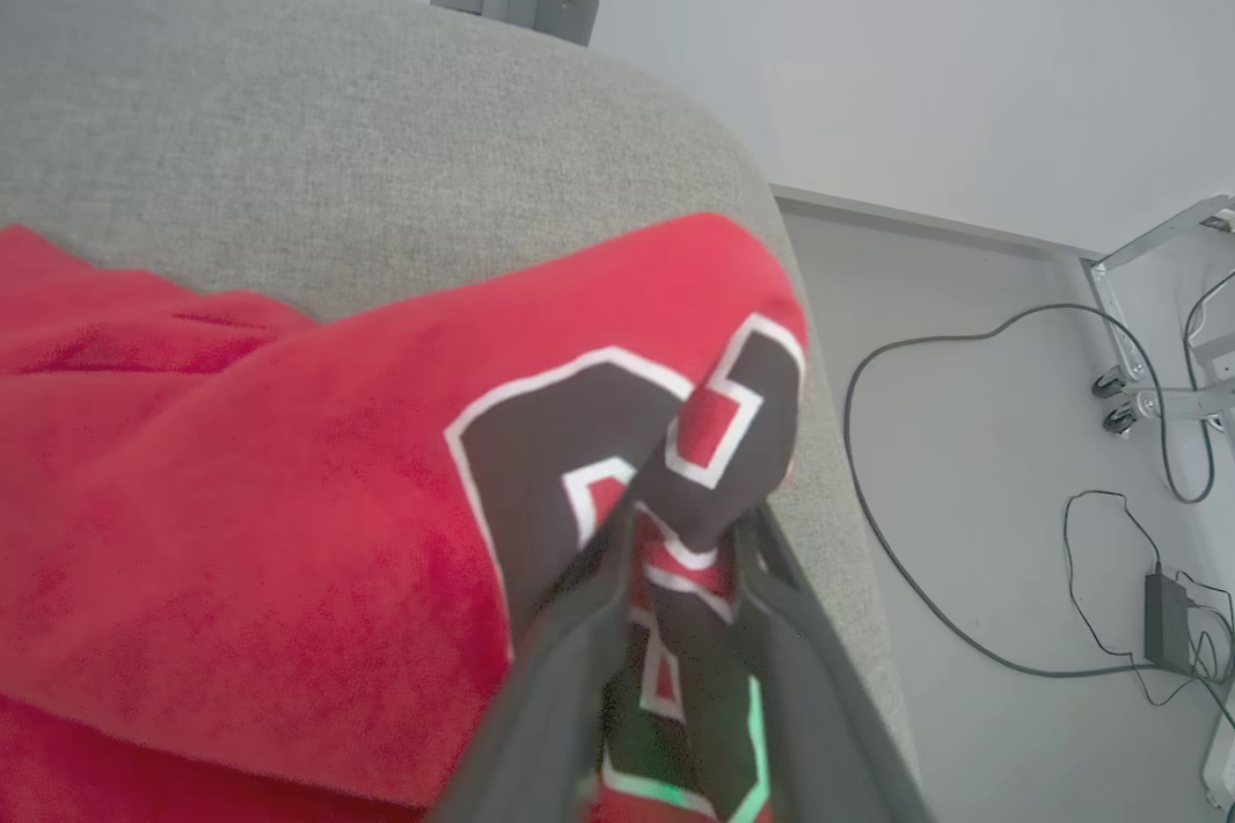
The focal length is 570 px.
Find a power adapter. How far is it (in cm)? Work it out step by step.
Position in the image: (1164, 598)
Edge pixels: (1168, 580), (1168, 670)
Apparent size = 670 − 580 = 90 px
Physical size ≈ 14.3 cm
Depth = focal length × physical size / apparent size = 570 × 14.3 / 90 = 90.6 cm
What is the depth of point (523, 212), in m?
0.214
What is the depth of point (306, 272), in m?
0.181
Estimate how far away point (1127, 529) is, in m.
0.935
